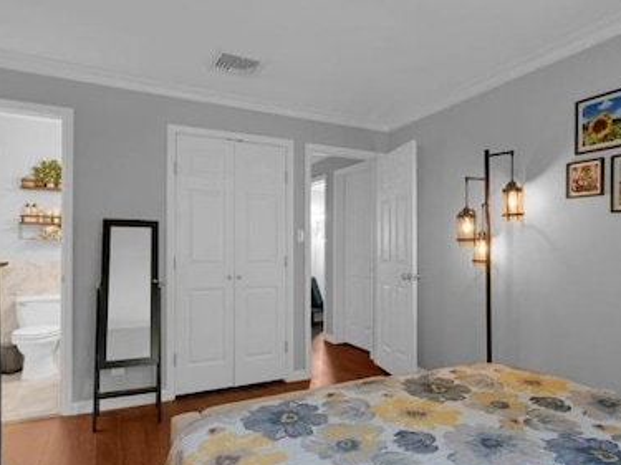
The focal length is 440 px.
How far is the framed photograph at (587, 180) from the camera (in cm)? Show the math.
Edge pixels: (585, 159), (585, 197)
Real size ≈ 23.7 cm
Apparent size = 197 - 159 = 38 px
Depth = focal length * real size / apparent size = 440 * 23.7 / 38 = 274.4 cm
